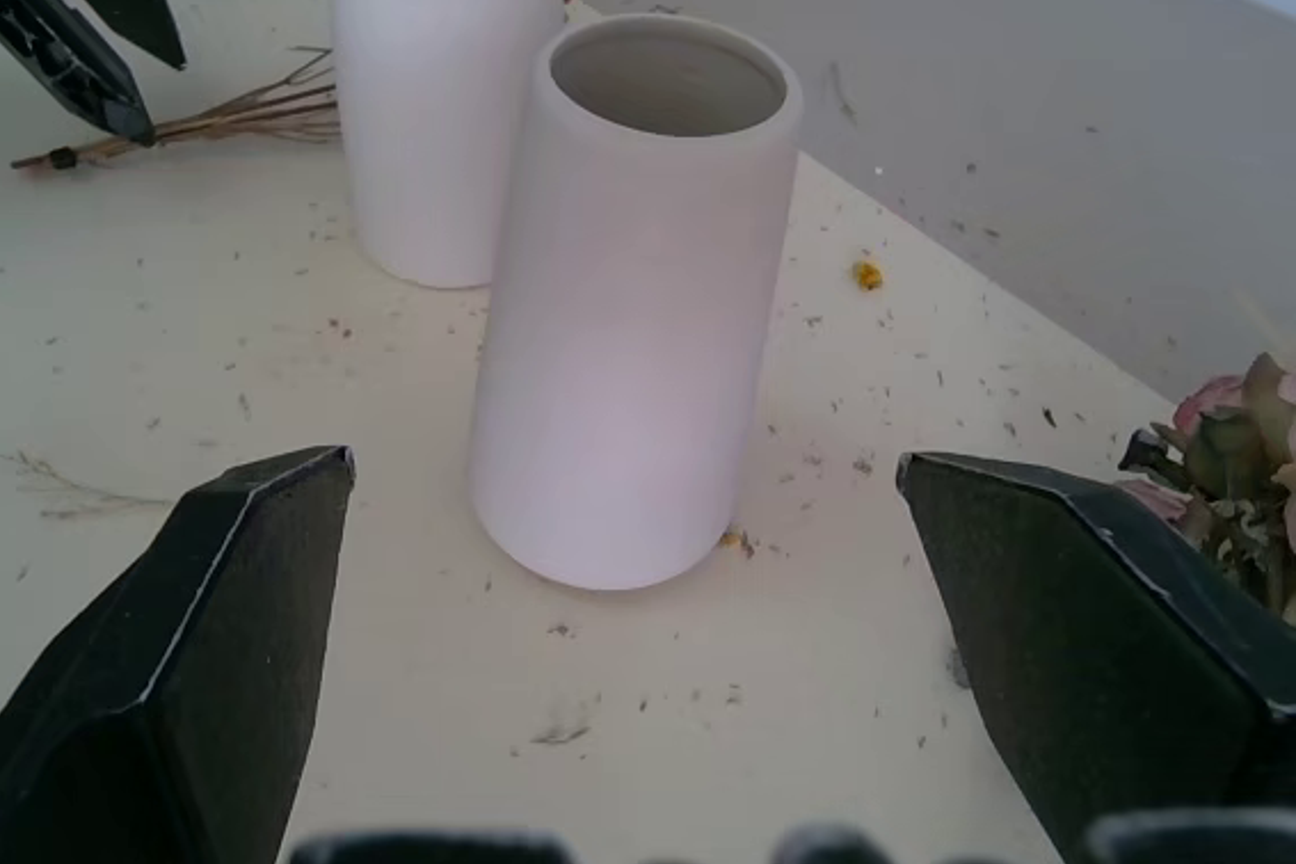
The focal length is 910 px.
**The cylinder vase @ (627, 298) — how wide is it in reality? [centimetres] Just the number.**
6.6

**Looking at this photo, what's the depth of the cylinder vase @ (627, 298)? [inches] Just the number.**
7.8

